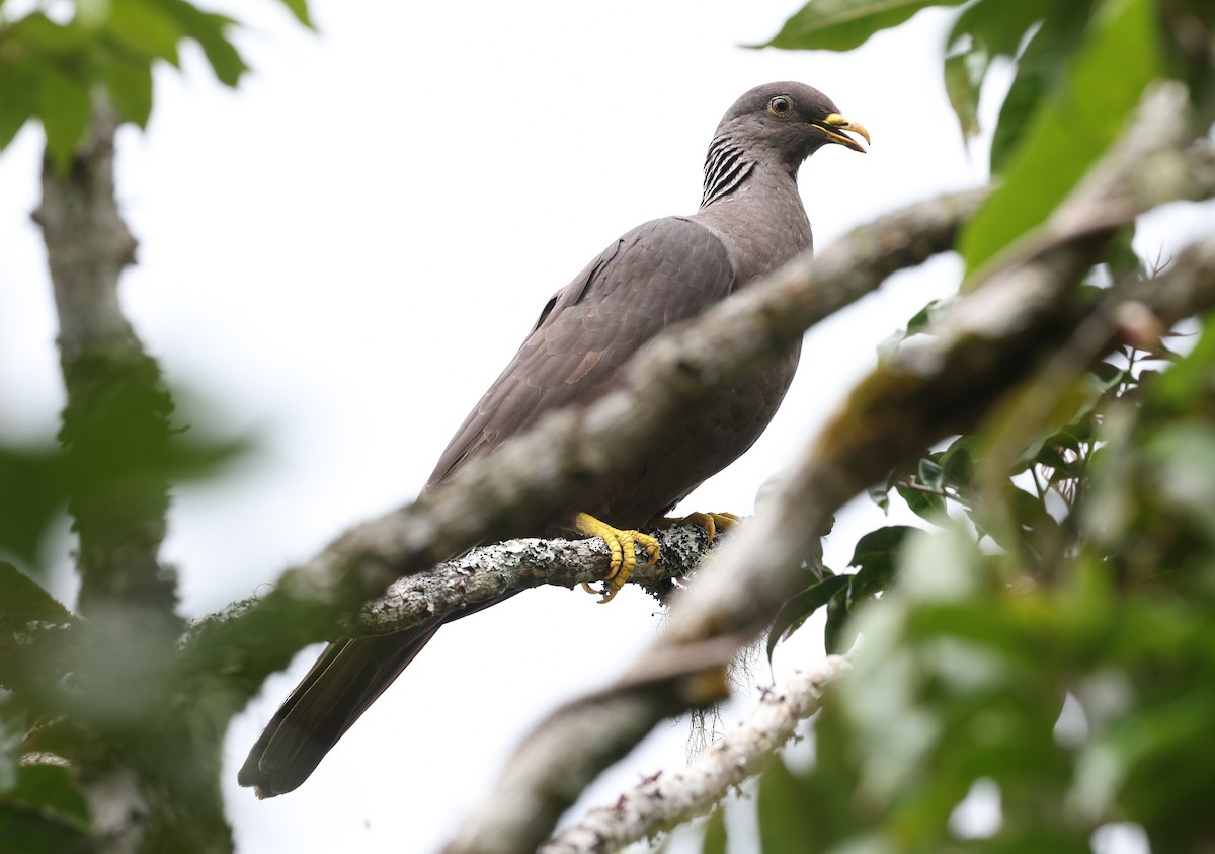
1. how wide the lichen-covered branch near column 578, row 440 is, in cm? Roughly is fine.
3
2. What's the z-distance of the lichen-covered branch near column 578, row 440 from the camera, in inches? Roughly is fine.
26
